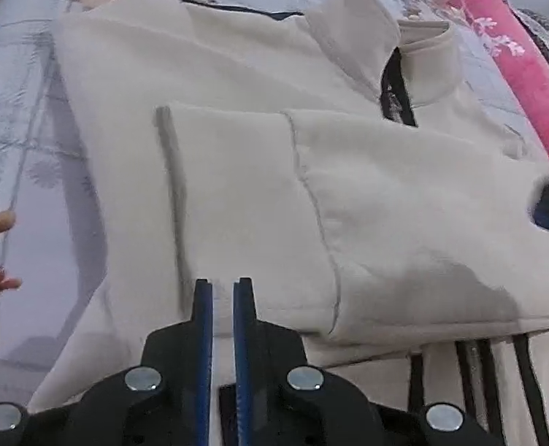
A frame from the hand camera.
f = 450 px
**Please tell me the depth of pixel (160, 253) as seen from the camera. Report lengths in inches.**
6.5

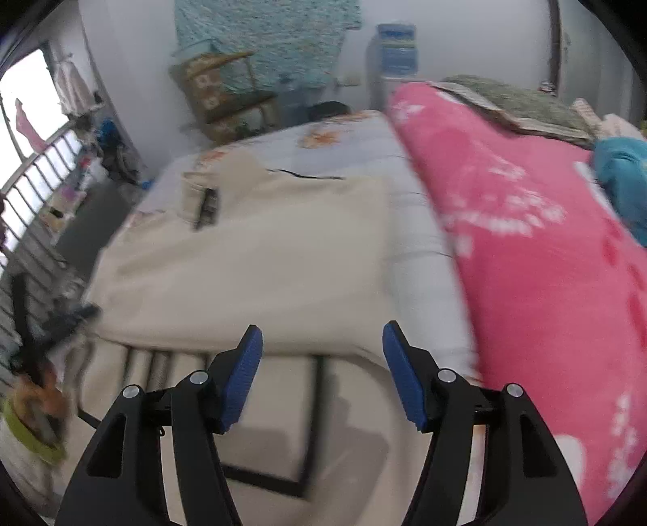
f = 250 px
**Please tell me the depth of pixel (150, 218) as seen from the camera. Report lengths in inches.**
15.9

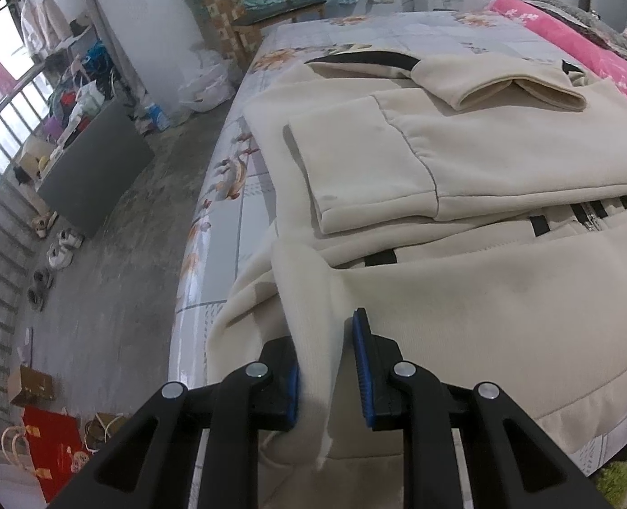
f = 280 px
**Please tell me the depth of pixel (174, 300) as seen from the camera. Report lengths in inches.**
29.3

